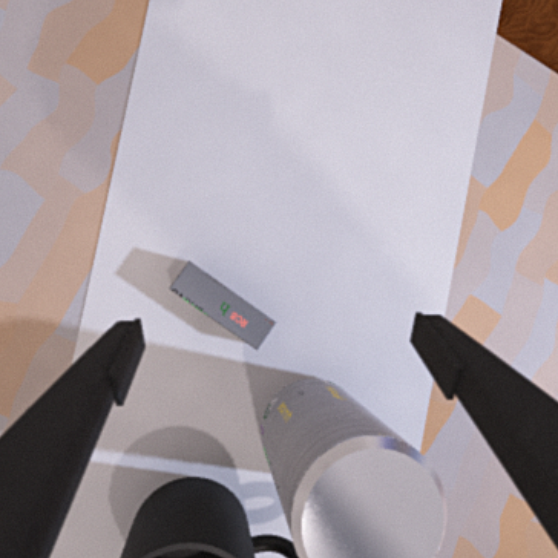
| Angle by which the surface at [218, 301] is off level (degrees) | 0 |
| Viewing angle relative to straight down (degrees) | 10 |
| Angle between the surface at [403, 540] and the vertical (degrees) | 90 |
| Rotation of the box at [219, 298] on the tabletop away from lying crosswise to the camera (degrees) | 35 |
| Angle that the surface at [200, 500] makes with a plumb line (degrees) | 1 |
